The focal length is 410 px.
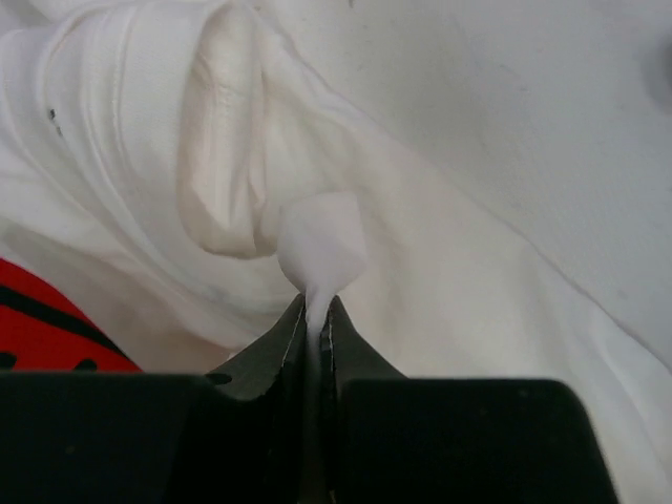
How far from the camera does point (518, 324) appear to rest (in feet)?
0.61

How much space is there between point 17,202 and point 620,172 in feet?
0.85

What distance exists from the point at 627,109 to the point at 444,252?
102mm

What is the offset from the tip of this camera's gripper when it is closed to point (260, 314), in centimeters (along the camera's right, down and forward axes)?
(-2.5, 0.7, 2.2)

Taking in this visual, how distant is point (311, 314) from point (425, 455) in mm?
98

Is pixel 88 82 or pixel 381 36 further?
pixel 381 36

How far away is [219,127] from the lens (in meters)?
0.18

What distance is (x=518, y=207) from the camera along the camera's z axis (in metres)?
0.18

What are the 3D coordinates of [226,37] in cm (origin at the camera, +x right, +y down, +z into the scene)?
(-4.7, -9.4, 17.4)

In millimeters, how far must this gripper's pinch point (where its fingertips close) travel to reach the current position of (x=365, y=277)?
44

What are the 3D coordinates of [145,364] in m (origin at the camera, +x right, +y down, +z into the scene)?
(-0.084, 0.047, 0.179)

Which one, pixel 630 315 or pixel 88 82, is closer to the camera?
pixel 88 82

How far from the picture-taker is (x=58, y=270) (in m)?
0.18

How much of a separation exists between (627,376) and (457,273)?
0.301ft

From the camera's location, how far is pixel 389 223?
0.19m

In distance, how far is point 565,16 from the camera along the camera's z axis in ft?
0.58

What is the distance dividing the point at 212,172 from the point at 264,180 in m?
0.02

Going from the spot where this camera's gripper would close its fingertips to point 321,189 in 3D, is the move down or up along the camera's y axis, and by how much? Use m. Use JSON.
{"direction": "up", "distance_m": 0.048}

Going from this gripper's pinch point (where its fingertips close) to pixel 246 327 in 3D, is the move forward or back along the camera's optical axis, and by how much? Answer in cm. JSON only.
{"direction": "forward", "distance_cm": 2.6}

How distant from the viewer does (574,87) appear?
0.18m

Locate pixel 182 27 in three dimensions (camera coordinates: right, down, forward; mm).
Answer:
(-61, -92, 162)

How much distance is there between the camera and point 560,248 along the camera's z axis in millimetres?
184

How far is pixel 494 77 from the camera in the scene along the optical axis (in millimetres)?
181

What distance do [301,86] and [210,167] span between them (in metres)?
0.06
